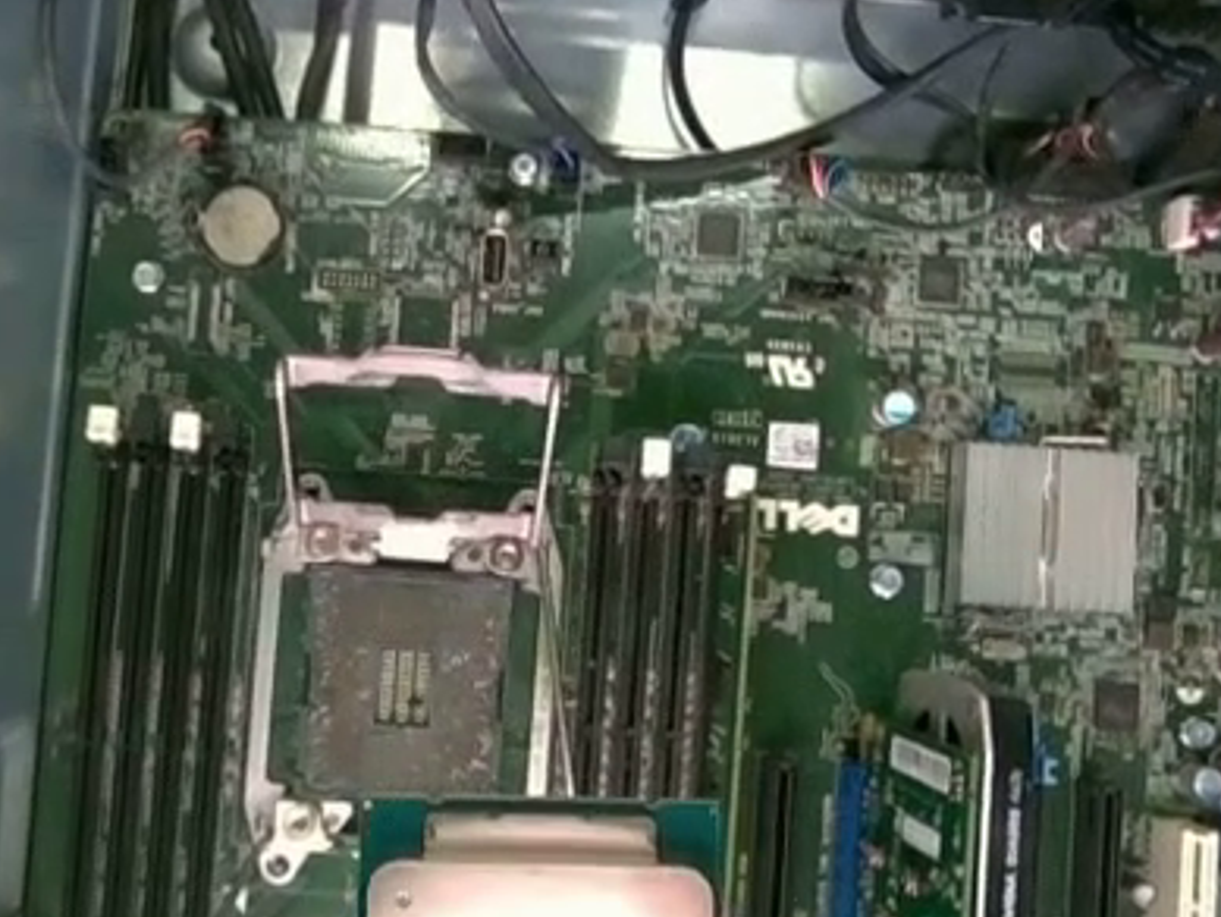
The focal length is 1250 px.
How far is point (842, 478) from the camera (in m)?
0.320
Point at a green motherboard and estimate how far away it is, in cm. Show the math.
Pixel: (842, 488)
Endpoints: (59, 572), (1217, 662)
Span in pixels = sqrt((1217 - 59)^2 + (662 - 572)^2) = 1161 px
Real span ≈ 29.7 cm
Depth = focal length * real span / span in pixels = 1250 * 29.7 / 1161 = 32.0 cm
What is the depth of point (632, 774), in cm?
31.2
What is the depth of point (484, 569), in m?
0.315
